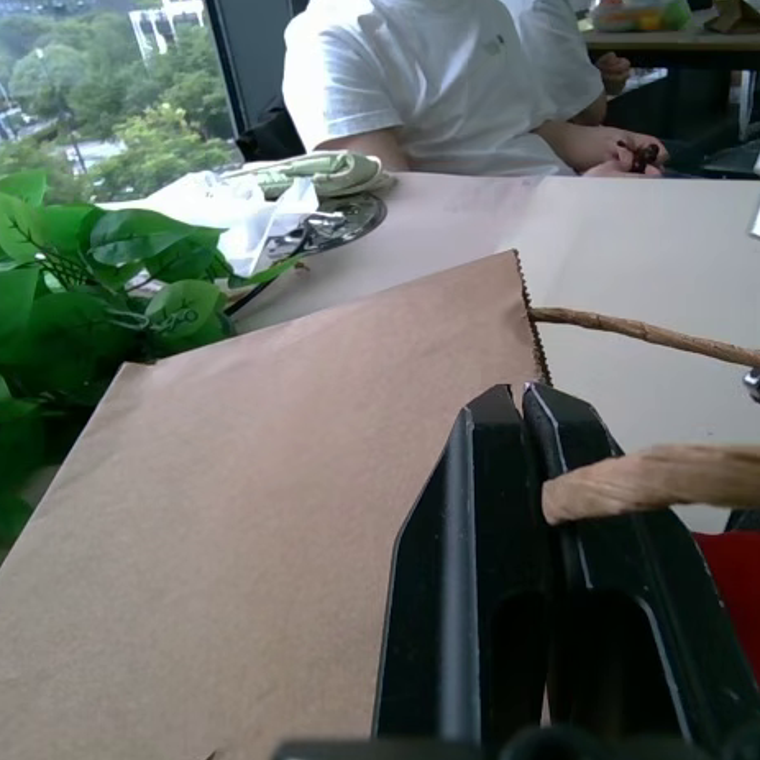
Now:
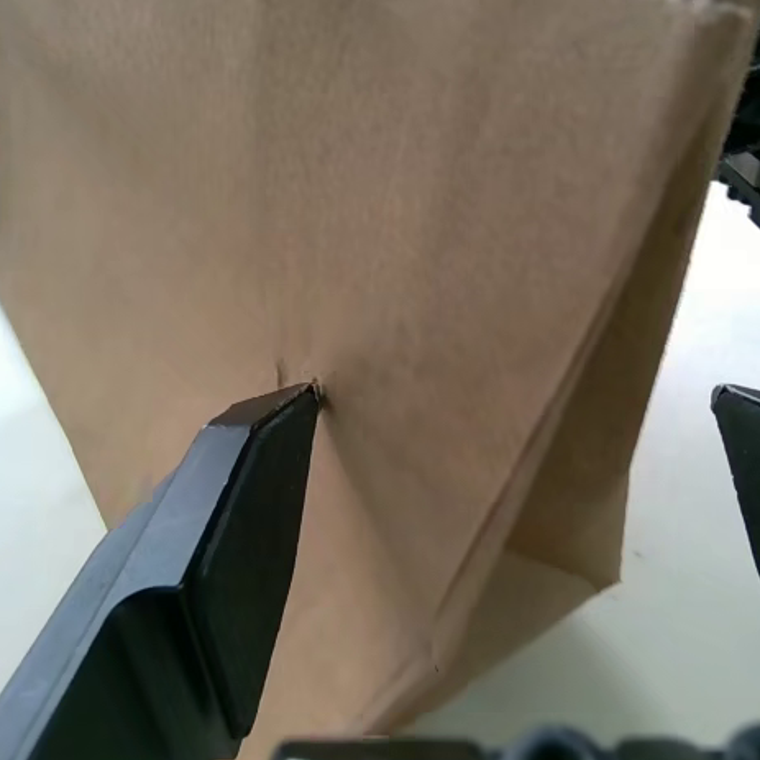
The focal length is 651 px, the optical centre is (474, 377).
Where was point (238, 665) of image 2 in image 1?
on the gripper
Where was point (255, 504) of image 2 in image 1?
on the gripper
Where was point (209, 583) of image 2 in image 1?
on the gripper
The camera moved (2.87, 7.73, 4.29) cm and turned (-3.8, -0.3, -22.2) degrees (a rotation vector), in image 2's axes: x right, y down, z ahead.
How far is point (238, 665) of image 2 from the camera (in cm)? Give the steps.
In image 1: it moves with the camera, so can't triangulate
Depth by eye ≈ 6.9 cm
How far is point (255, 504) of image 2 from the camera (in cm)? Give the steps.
In image 1: it moves with the camera, so can't triangulate
Depth by eye ≈ 7.3 cm
